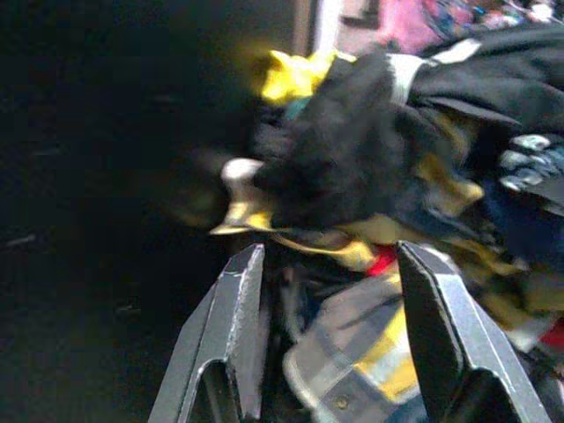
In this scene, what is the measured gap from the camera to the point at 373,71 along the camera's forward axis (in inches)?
11.32

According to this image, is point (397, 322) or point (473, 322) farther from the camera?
point (397, 322)

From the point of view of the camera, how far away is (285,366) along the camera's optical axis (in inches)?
12.07

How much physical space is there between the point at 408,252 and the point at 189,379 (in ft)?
0.199

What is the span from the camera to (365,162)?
0.285 m

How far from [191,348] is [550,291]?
0.998 feet

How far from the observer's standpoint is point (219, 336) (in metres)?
0.071

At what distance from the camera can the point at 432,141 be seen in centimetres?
27.4

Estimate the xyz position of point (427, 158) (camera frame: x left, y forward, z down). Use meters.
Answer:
(-0.112, 0.280, -0.041)

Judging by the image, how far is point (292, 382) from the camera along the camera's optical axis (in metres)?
0.292

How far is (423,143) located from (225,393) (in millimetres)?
252

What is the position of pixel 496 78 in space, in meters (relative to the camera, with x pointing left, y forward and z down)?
(-0.162, 0.273, -0.100)

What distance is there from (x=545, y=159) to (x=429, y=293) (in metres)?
0.238

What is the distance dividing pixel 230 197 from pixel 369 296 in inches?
8.01

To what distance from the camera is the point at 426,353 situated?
0.084 m

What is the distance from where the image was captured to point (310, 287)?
0.323m

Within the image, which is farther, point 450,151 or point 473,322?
point 450,151

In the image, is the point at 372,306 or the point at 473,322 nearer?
the point at 473,322

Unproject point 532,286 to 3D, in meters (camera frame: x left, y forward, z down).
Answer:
(-0.195, 0.281, 0.060)

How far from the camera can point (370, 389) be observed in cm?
26.3

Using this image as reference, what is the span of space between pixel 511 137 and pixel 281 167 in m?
0.178
